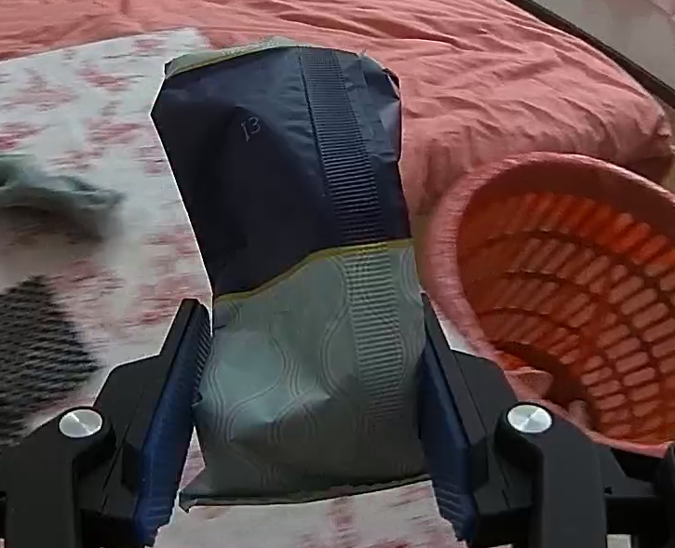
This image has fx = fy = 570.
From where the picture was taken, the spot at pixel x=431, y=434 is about 92 millimeters away.
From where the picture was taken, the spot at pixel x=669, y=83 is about 2179 millimeters away.
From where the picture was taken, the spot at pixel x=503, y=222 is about 466 millimeters away.
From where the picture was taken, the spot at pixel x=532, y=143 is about 939 millimeters away.
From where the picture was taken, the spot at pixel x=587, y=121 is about 1026 millimeters away.
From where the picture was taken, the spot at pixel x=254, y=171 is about 105 millimeters away.
